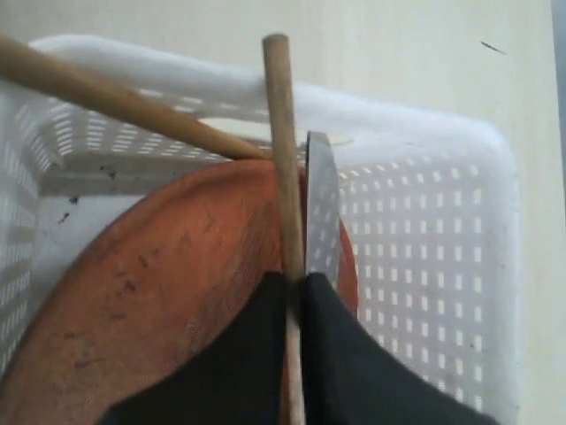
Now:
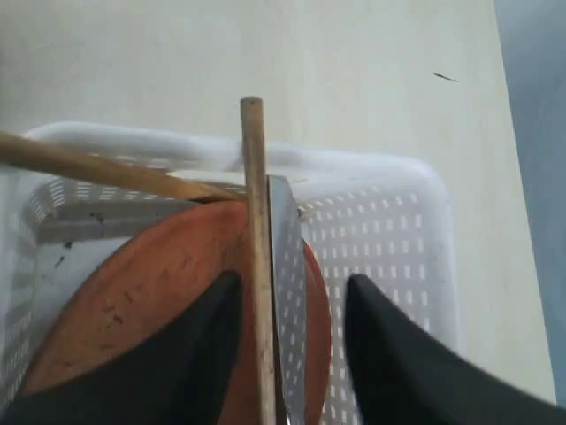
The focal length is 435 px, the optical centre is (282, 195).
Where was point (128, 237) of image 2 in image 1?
[143, 195]
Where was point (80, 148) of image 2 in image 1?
[94, 71]
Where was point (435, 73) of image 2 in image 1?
[482, 42]
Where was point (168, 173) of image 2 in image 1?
[196, 120]
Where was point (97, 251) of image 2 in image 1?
[107, 208]
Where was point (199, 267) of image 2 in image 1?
[223, 234]
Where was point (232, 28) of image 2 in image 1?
out of view
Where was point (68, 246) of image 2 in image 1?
[74, 201]
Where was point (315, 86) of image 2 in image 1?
[353, 43]
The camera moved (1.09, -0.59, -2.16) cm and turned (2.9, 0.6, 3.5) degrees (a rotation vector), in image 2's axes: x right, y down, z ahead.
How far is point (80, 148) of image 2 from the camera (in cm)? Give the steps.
Same point in image 1: (94, 71)
Lens distortion: small
Without the rotation = (94, 71) rotated by (-2.9, -0.6, -3.5) degrees = (84, 106)
Disparity in y = 106 - 148 = -42 px
Pixels from centre = 106 - 195 = -89 px
Depth = (focal length × move down - pixels from centre × move ahead) / disparity = (435 × (-0.59) - (-89) × (-2.16)) / (-42) = (-256.65 - 192.24) / (-42) = -448.89 / (-42) = 10.7 cm
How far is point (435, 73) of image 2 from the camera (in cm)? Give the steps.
Same point in image 1: (482, 42)
Lens distortion: small
Without the rotation = (482, 42) rotated by (-2.9, -0.6, -3.5) degrees = (464, 56)
Disparity in x = 464 - 435 = 29 px
Pixels from centre = 464 - 282 = 182 px
Depth = (focal length × move right - pixels from centre × move ahead) / disparity = (435 × 1.09 - 182 × (-2.16)) / 29 = (474.15 - (-393.12)) / 29 = 867.27 / 29 = 29.9 cm
